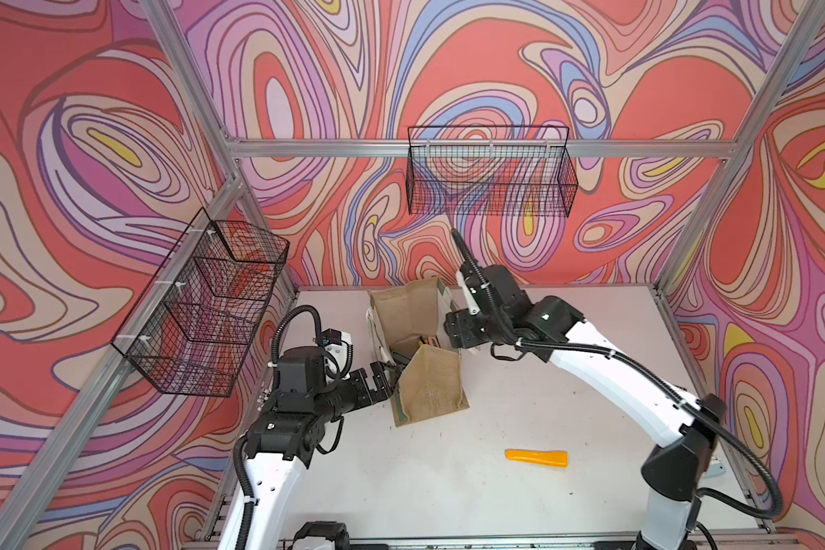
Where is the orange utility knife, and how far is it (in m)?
(543, 458), 0.881 m
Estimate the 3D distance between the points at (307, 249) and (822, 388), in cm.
124.7
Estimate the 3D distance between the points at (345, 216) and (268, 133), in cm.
26.0
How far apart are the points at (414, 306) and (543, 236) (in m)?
0.447
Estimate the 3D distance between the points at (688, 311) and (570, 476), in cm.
62.4
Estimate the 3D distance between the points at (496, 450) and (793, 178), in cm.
83.1
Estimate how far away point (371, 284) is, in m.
1.245
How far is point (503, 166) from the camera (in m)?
0.982
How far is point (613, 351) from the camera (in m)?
0.488
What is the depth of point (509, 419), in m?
0.945
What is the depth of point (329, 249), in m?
1.153
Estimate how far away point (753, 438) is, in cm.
88.9
